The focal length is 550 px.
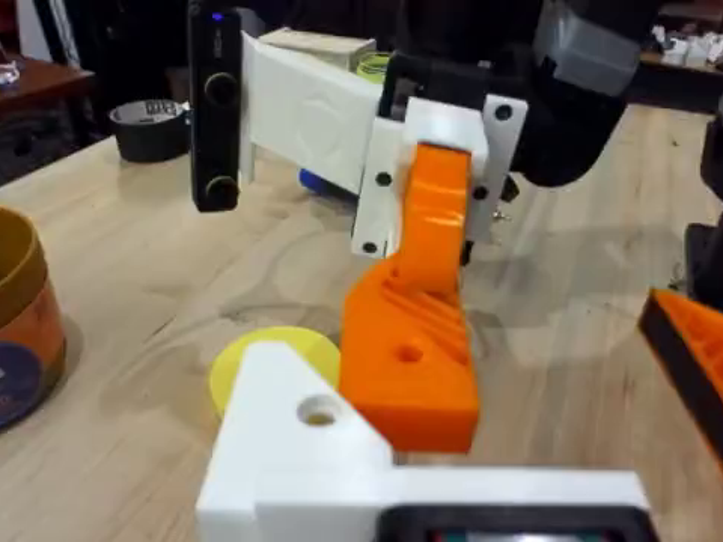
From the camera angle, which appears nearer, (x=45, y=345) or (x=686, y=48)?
(x=45, y=345)

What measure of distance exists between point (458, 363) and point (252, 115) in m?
0.217

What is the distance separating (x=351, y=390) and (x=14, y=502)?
275 mm

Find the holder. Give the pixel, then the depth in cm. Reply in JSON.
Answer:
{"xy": [306, 443], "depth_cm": 12.3}

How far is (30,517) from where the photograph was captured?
12.07 inches

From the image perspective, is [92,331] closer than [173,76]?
Yes

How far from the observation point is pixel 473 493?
97 mm

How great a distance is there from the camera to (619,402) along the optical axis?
1.194 feet

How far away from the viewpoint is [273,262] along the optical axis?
1.653ft

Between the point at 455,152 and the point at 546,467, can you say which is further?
the point at 546,467

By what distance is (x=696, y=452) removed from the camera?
33.0 cm

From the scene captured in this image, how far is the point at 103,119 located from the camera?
2637mm

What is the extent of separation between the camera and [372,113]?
0.272m

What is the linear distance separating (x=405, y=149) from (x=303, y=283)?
29.0 cm

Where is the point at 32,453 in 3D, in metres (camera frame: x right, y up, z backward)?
(-0.198, -0.110, -0.340)

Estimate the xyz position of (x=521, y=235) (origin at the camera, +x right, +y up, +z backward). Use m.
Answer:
(0.160, 0.035, -0.538)

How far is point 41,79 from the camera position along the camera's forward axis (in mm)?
1309

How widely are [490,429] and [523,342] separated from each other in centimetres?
9.1
